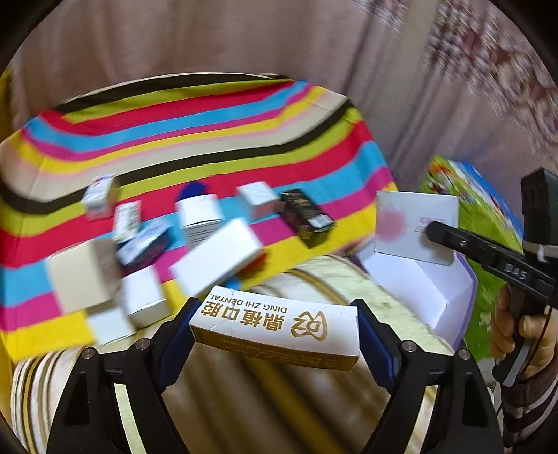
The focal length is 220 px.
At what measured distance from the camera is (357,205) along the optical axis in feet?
1.247

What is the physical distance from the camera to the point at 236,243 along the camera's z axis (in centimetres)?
18.7

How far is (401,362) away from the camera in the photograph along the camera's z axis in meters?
0.062

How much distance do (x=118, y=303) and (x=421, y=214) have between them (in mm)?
279

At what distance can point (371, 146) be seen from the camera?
15.90 inches

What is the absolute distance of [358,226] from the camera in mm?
349

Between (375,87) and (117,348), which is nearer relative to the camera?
(117,348)

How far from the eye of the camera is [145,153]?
0.381 metres

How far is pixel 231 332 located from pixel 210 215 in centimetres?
13.8

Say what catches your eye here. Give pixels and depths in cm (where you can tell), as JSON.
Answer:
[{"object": "striped cloth", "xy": [194, 114], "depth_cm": 51.1}, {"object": "small boxes", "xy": [194, 241]}]

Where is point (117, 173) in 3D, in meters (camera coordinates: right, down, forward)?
(-0.312, -0.132, 0.323)

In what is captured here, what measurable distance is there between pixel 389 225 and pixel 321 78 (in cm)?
61.6

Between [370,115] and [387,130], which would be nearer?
[370,115]

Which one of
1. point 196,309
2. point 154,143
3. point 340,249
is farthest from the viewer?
point 154,143

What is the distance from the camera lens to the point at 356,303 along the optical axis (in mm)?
103

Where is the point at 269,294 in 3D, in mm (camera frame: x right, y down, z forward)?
(-6, 48, 191)

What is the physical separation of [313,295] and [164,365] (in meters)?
0.142

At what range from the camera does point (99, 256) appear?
13.9 centimetres
